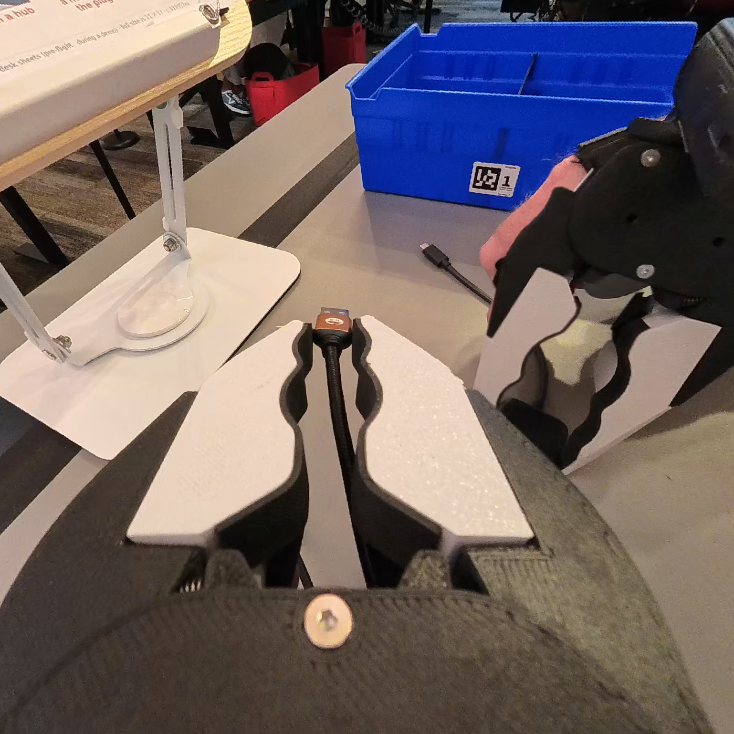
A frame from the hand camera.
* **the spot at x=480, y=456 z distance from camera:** 79 mm
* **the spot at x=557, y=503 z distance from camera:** 72 mm
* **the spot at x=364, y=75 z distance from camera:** 356 mm
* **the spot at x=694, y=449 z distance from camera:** 241 mm
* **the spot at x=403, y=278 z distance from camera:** 333 mm
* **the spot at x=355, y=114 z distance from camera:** 352 mm
